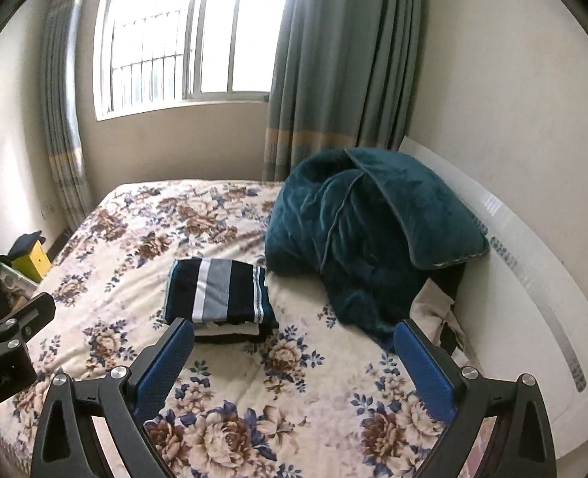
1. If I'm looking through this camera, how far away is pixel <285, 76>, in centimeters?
about 112.2 cm
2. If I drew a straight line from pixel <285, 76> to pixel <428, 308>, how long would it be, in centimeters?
about 130.6 cm
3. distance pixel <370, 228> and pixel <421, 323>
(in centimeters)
about 35.3 cm
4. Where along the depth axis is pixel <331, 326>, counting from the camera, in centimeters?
about 69.6 cm
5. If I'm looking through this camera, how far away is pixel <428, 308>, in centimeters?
about 67.9 cm
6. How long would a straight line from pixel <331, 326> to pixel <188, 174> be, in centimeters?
about 140.3 cm
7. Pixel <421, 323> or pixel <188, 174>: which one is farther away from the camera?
pixel <188, 174>
